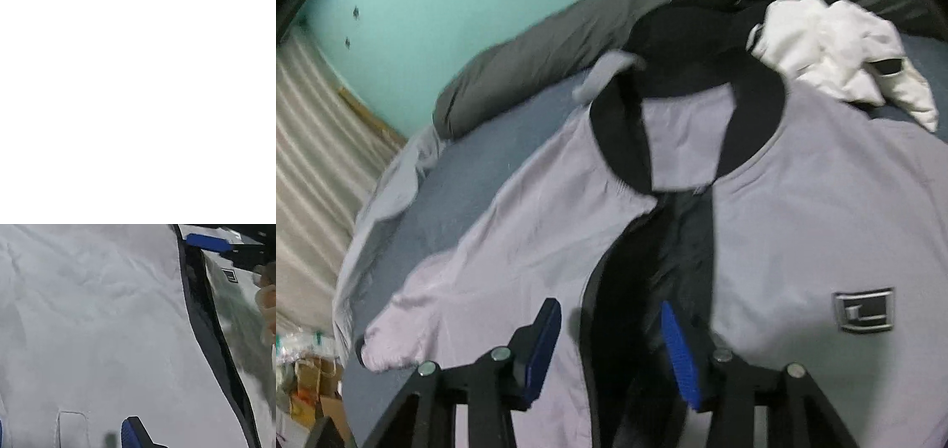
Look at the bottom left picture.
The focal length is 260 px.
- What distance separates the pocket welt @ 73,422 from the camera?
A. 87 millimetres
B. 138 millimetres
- B
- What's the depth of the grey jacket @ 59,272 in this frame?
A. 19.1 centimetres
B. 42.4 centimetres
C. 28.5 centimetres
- A
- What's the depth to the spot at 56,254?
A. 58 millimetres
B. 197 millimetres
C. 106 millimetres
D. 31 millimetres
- B
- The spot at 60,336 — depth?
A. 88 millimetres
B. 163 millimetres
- B
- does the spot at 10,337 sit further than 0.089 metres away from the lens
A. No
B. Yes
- B
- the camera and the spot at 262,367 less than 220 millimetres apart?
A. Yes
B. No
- B
